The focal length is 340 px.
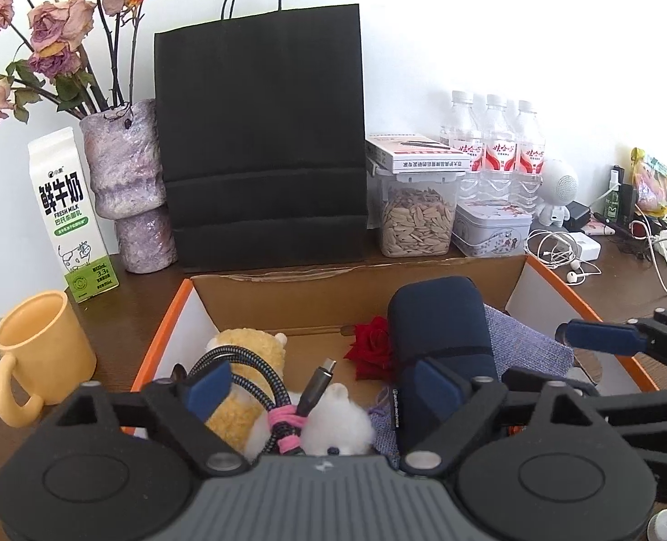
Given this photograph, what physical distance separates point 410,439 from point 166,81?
435 mm

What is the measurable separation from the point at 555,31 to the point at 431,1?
24.6 cm

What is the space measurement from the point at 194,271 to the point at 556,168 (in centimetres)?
59.4

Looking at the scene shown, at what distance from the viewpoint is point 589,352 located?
8.16 inches

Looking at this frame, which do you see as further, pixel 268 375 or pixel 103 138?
pixel 103 138

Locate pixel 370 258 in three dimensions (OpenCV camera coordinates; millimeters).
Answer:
(49, -16, 450)

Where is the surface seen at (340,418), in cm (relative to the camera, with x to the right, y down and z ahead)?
(0.4, 8.6, 18.5)

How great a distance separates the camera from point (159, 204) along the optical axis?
400 millimetres

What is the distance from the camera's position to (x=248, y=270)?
0.445 meters

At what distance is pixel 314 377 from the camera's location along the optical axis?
17.9cm

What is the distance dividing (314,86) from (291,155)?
0.284 ft

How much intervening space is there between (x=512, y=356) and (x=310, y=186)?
0.967ft

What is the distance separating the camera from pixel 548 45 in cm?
40.4

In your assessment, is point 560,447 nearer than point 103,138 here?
Yes

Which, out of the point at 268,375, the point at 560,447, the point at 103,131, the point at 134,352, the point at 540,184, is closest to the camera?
the point at 560,447

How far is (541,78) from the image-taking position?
1.426ft

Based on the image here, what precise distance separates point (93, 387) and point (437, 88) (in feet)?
1.754

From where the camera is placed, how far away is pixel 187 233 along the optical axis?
0.416 m

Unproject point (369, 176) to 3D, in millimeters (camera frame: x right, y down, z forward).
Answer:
(48, -125, 435)

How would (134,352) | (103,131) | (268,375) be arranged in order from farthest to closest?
(103,131) > (134,352) > (268,375)

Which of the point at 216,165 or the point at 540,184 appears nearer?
the point at 216,165

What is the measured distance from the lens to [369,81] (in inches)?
17.32

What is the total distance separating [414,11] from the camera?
0.387 metres
